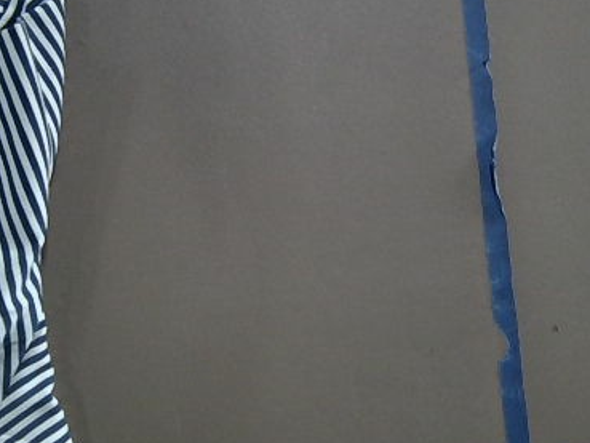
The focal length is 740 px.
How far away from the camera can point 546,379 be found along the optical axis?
1.096 feet

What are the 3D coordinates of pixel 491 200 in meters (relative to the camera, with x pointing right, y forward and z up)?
(0.085, 0.336, 0.009)

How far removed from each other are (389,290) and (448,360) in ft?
0.130

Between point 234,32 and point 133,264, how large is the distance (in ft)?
0.366

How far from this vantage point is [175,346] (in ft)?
1.035

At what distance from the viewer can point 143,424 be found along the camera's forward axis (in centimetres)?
31.2

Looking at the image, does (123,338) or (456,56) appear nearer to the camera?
(123,338)

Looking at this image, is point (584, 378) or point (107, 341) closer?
point (107, 341)

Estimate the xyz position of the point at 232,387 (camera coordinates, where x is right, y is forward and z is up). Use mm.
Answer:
(-27, 317, -72)

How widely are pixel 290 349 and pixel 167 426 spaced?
0.062m

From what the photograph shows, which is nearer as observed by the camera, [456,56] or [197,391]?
[197,391]

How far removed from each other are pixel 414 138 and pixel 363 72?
0.120 ft

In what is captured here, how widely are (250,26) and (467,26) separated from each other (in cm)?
9.7

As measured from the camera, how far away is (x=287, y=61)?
329mm

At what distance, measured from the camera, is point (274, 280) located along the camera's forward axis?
0.322 m

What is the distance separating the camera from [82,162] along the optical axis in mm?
317

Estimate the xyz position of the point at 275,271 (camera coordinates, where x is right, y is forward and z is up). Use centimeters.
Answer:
(-0.8, 32.2, -2.2)

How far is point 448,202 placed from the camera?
33.4 cm

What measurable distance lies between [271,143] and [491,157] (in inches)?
3.83

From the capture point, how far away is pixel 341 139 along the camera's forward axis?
12.97 inches

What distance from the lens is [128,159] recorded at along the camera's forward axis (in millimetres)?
319
